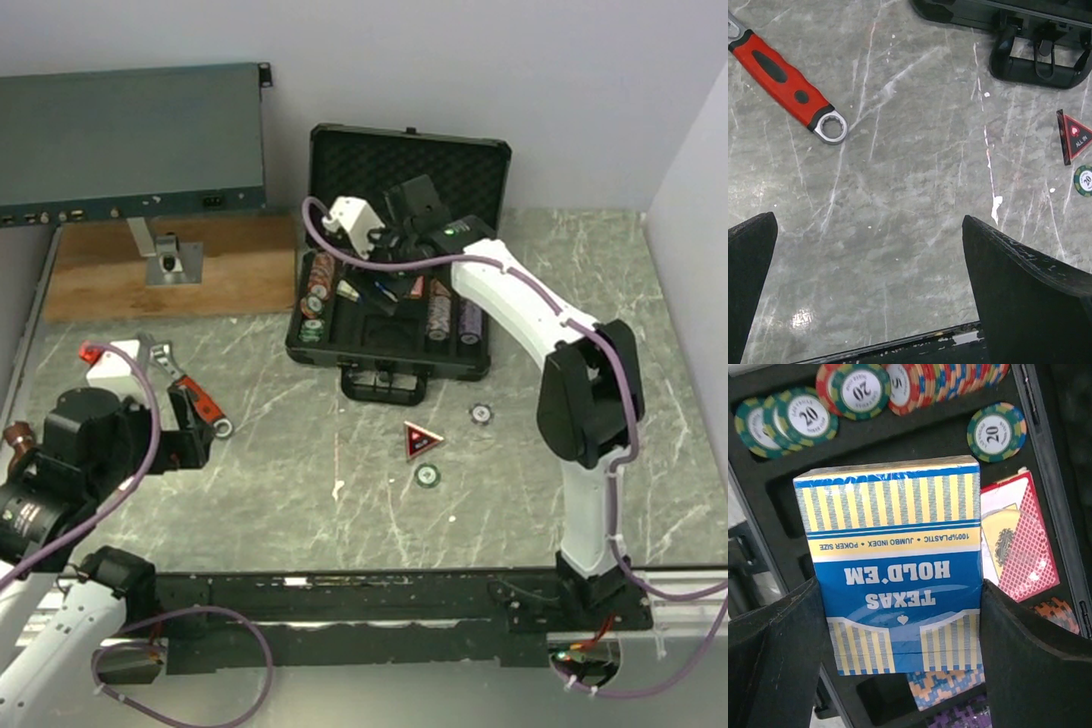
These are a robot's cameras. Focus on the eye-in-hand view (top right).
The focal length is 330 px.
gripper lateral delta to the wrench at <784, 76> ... 87 millimeters to the left
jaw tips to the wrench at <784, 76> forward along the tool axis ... 192 millimeters
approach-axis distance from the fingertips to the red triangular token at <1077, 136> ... 226 millimeters
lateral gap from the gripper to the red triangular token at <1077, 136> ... 252 millimeters to the right
